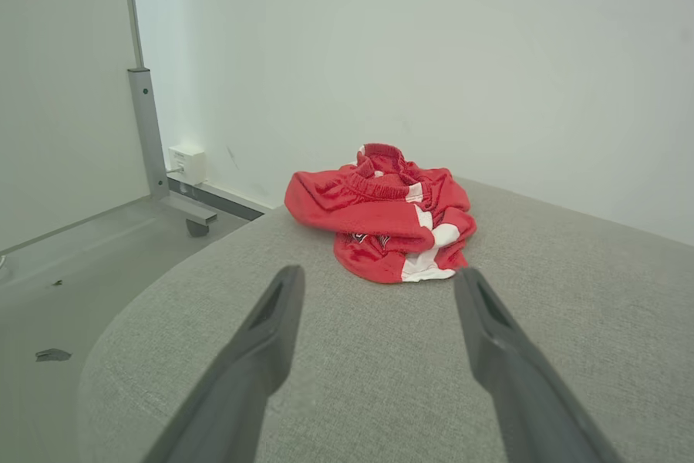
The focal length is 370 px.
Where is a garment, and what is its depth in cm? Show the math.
Location: (385, 212)
Opposite edges: (293, 176), (463, 248)
Size in the image = sqrt((463 - 293)**2 + (248 - 176)**2) = 185 px
Physical size ~ 17.8 cm
Depth = focal length * physical size / size in the image = 370 * 17.8 / 185 = 35.6 cm
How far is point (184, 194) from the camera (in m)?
1.00
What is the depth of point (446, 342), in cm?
26.2
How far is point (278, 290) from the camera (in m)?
0.10
